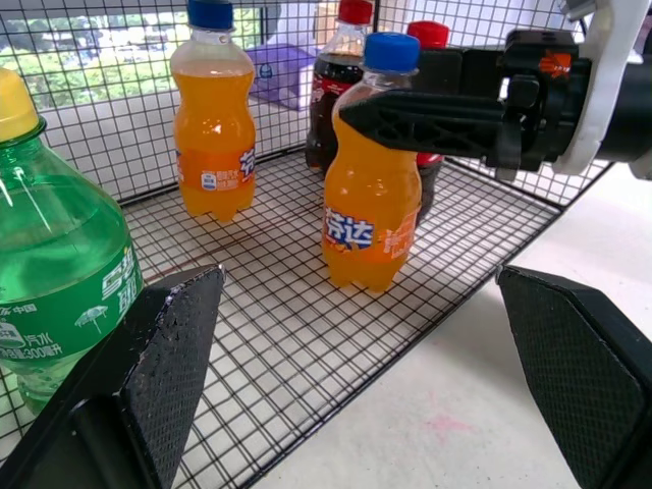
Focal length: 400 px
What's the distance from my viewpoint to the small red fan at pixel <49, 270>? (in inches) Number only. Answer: Not in the image.
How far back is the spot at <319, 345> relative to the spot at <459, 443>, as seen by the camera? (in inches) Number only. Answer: 1.8
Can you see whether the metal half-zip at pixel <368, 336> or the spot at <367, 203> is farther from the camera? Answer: Not found.
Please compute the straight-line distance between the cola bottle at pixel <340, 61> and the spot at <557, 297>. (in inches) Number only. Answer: 12.7
